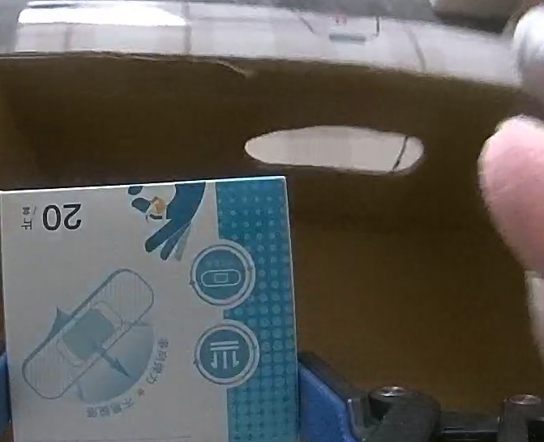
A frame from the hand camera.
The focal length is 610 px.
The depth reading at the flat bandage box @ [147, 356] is 115 millimetres.
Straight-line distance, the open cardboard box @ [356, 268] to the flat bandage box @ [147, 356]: 184 millimetres.
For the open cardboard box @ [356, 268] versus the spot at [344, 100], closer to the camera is the spot at [344, 100].
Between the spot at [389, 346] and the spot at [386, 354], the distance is 4 millimetres.
